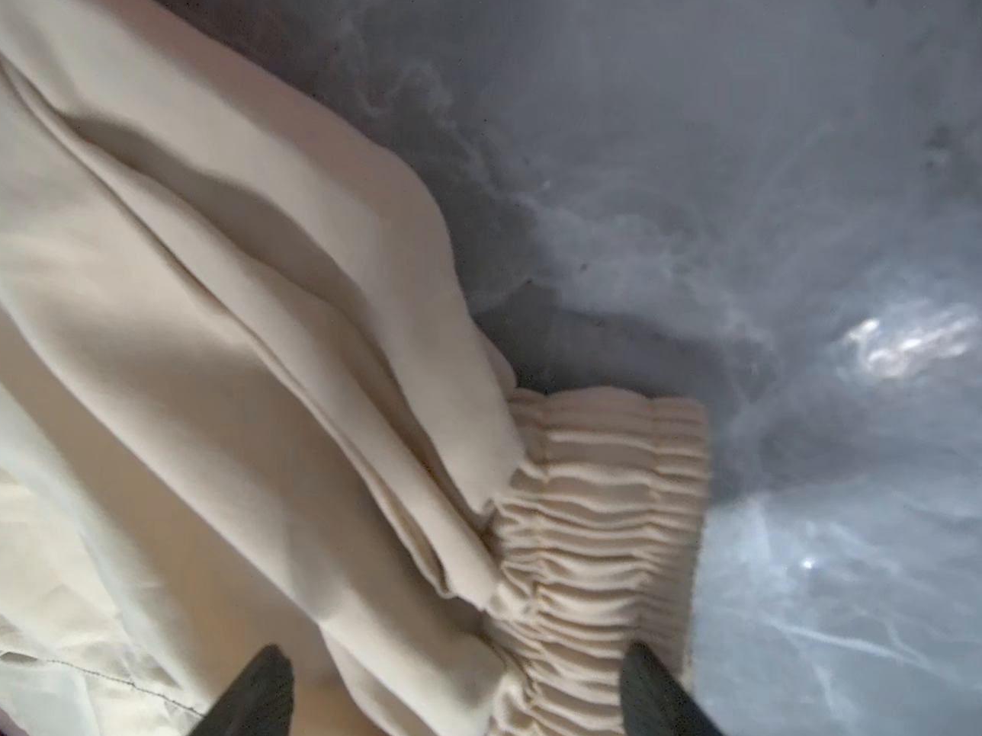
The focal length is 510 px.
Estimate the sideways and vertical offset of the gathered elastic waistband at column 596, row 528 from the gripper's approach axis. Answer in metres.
Right by 0.027 metres and up by 0.025 metres.
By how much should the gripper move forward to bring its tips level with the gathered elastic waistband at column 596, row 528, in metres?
0.008 metres.
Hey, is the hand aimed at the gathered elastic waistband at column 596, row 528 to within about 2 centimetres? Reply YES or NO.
NO.
